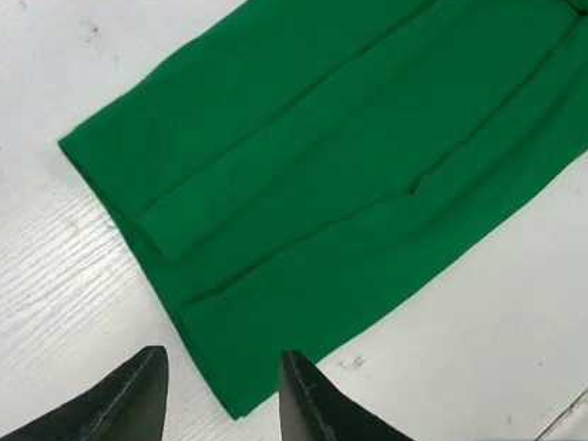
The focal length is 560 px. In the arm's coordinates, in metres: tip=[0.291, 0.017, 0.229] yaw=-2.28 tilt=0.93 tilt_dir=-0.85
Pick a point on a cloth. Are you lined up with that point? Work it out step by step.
Cloth: pixel (329, 145)
Where the gripper would land if it went straight down: (174, 335)
Gap right in the picture ≈ 0.102 m
Gap up in the picture ≈ 0.127 m
Picture right, in the arm's axes = (cos(yaw), sin(yaw)) = (cos(-2.28), sin(-2.28)) = (-0.651, -0.759)
Picture up, in the arm's axes = (-sin(yaw), cos(yaw)) = (0.759, -0.651)
Move = gap right × picture right + gap up × picture up = 0.102 × (-0.651, -0.759) + 0.127 × (0.759, -0.651) = (0.030, -0.160) m
Target = tip + move = (0.291, 0.017) + (0.030, -0.160) = (0.321, -0.143) m
Distance to move = √(0.030² + (-0.160)²) = 0.163 m
Lined up (within 0.02 m)? 0.163 ≥ 0.02, so no
